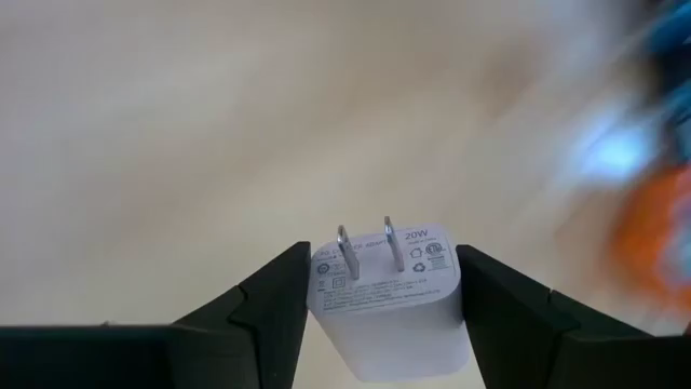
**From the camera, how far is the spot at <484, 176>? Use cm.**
approximately 29.0cm

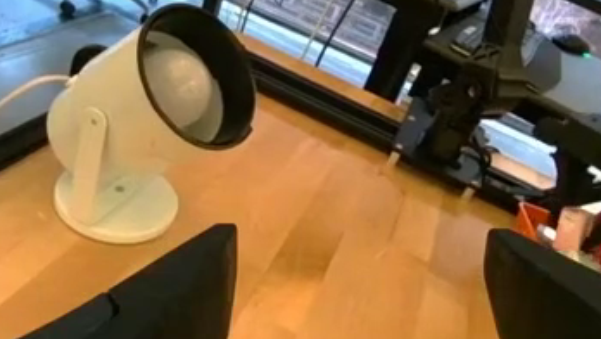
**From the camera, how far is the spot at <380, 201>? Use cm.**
approximately 65.3cm

